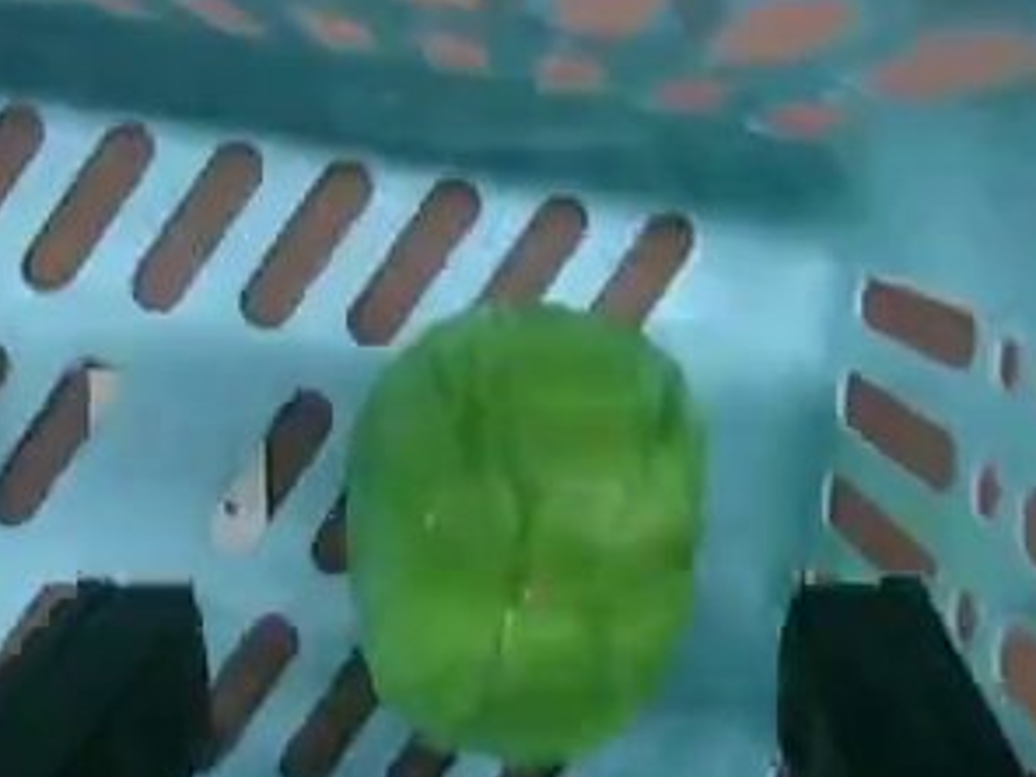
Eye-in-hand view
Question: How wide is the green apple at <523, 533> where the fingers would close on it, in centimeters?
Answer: 6.0

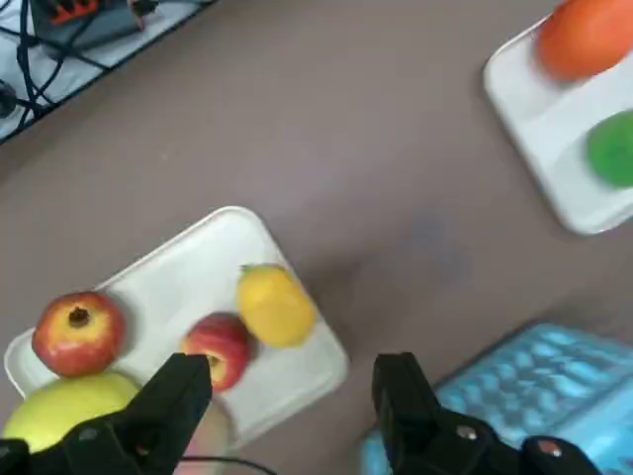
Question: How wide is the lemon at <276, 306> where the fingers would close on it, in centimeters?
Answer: 6.8

